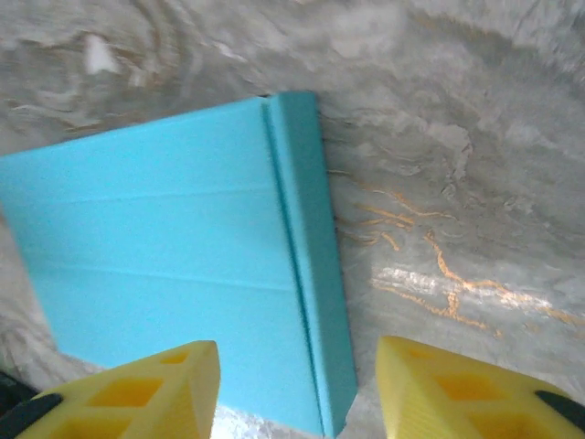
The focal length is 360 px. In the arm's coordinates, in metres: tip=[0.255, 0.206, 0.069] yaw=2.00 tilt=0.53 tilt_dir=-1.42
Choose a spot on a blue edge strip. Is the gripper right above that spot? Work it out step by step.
Blue edge strip: at (291, 112)
Where the gripper would land: (367, 272)
Error right in the picture ~ -0.018 m
Error up in the picture ~ 0.061 m
Picture right, in the arm's axes = (cos(yaw), sin(yaw)) = (cos(2.00), sin(2.00)) = (-0.416, 0.909)
Picture up, in the arm's axes = (-sin(yaw), cos(yaw)) = (-0.909, -0.416)
Move = error right * picture right + error up * picture up = -0.018 * (-0.416, 0.909) + 0.061 * (-0.909, -0.416) = (-0.048, -0.042) m
Goal = tip + move = (0.255, 0.206) + (-0.048, -0.042) = (0.207, 0.164) m
Length of the move = sqrt((-0.048)**2 + (-0.042)**2) = 0.064 m
Lined up (within 0.02 m)? 0.064 >= 0.02, so no
